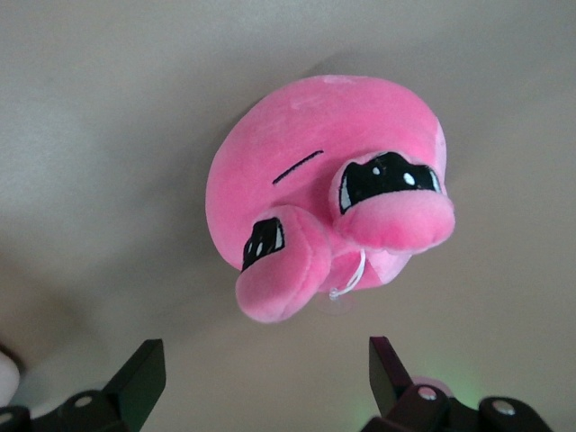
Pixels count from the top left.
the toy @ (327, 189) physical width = 17.0 cm
